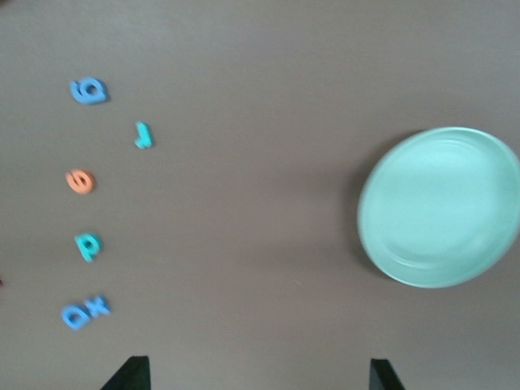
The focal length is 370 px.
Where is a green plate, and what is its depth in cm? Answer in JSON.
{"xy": [443, 206], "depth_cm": 45.6}
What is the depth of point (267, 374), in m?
0.544
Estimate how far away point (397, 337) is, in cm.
52.9
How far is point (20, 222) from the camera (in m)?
0.446
